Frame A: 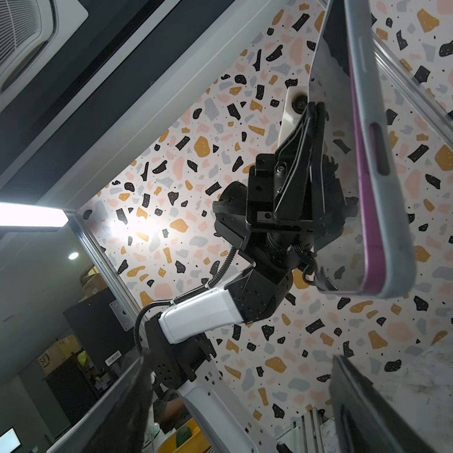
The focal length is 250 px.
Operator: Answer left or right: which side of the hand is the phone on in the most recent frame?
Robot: right
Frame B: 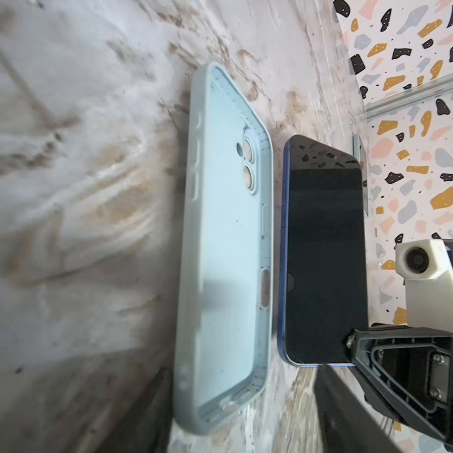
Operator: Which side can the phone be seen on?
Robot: right
